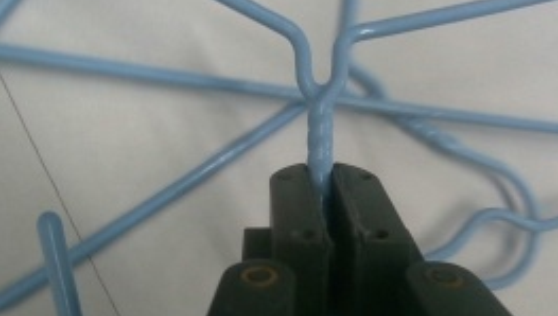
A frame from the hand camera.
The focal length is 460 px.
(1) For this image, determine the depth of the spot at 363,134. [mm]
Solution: 168 mm
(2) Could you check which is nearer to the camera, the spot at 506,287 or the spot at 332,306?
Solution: The spot at 332,306
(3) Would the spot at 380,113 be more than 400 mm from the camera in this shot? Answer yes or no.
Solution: No
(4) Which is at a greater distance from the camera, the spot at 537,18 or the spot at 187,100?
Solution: The spot at 537,18
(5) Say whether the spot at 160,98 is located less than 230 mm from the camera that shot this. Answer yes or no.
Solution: Yes
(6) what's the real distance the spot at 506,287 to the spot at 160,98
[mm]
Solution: 145 mm
